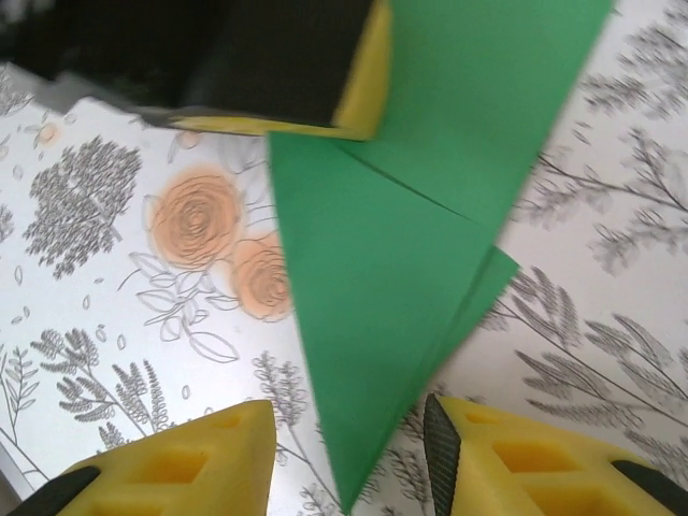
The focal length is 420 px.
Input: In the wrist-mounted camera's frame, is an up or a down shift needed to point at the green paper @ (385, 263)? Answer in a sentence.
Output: To point right at the green paper @ (385, 263), the image-frame shift for the gripper is up.
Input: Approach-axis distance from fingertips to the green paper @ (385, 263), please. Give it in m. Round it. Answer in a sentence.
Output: In the pointing direction, the distance still to close between the jaws and the green paper @ (385, 263) is 0.06 m.
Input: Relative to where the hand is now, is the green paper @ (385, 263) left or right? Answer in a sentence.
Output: To bring the tool in line with the green paper @ (385, 263), nudge it right.
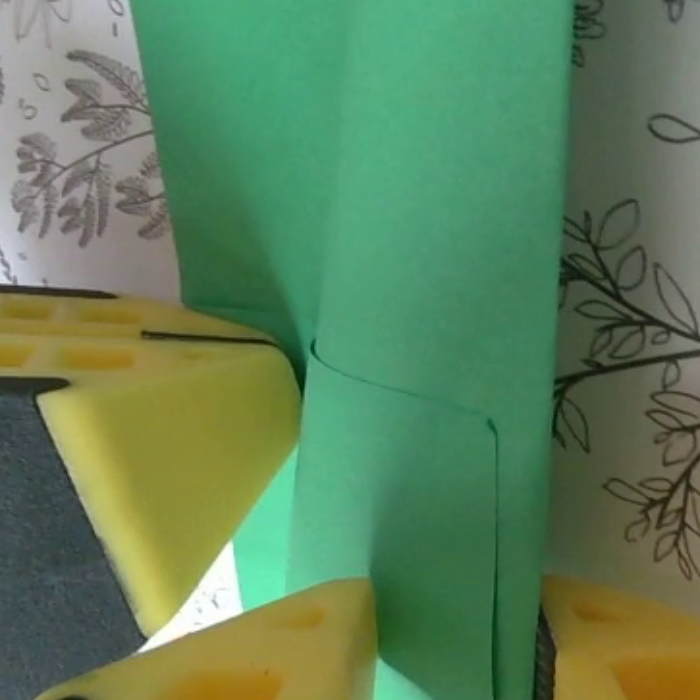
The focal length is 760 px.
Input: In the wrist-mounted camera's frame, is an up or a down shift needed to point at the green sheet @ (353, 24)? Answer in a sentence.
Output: To point right at the green sheet @ (353, 24), the image-frame shift for the gripper is up.
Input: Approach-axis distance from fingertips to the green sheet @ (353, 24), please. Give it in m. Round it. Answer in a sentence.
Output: In the pointing direction, the distance still to close between the jaws and the green sheet @ (353, 24) is 0.02 m.
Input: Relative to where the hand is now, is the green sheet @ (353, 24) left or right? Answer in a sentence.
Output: To bring the tool in line with the green sheet @ (353, 24), nudge it left.
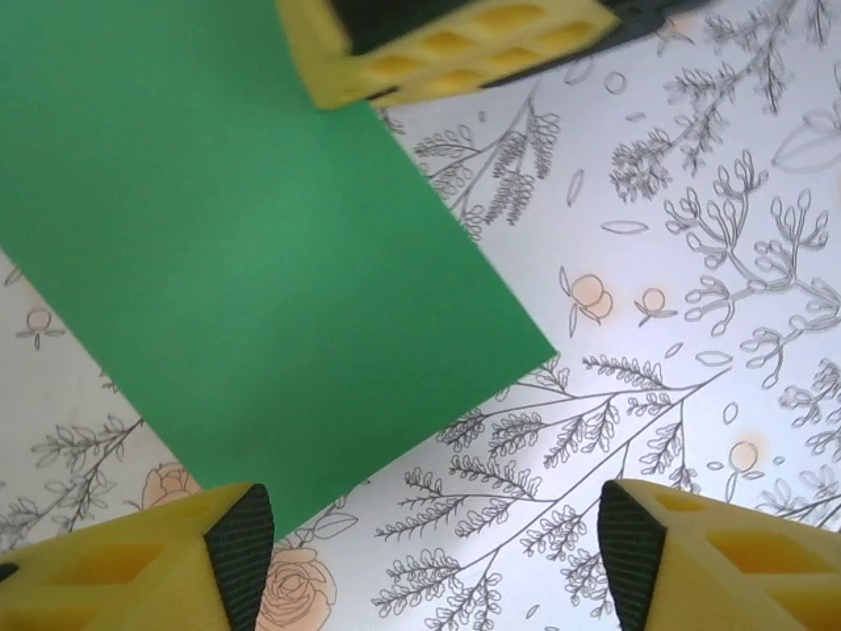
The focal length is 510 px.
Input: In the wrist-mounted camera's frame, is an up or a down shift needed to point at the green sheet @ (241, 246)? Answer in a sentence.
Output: To point right at the green sheet @ (241, 246), the image-frame shift for the gripper is up.
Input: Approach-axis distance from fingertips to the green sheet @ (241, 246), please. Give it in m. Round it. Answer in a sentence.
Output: In the pointing direction, the distance still to close between the jaws and the green sheet @ (241, 246) is 0.05 m.
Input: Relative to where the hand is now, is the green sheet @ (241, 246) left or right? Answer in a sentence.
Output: To bring the tool in line with the green sheet @ (241, 246), nudge it left.
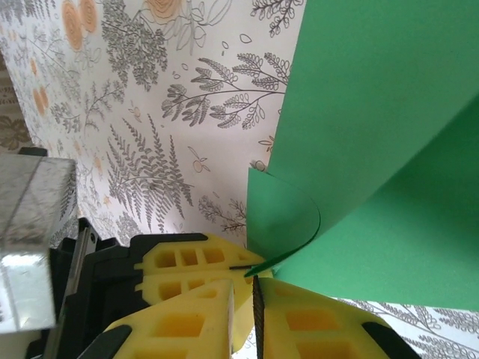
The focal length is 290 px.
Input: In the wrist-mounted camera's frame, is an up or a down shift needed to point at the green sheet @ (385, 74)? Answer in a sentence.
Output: To point right at the green sheet @ (385, 74), the image-frame shift for the gripper is up.
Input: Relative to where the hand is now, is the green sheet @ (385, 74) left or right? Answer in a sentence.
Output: To bring the tool in line with the green sheet @ (385, 74), nudge it right.
